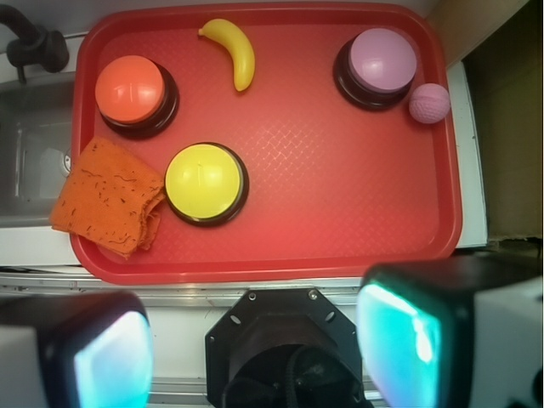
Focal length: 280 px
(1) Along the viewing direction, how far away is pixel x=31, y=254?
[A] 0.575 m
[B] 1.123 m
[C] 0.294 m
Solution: [C]
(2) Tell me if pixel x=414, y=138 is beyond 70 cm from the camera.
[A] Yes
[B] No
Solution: [B]
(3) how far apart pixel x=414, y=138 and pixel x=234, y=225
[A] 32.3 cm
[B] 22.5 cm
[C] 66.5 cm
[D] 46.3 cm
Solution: [B]
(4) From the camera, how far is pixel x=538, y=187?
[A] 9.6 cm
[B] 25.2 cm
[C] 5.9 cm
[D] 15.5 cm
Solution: [B]
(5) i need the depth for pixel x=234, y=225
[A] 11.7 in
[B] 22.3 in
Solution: [A]
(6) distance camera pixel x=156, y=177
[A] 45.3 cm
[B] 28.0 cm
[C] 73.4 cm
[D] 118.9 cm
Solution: [B]
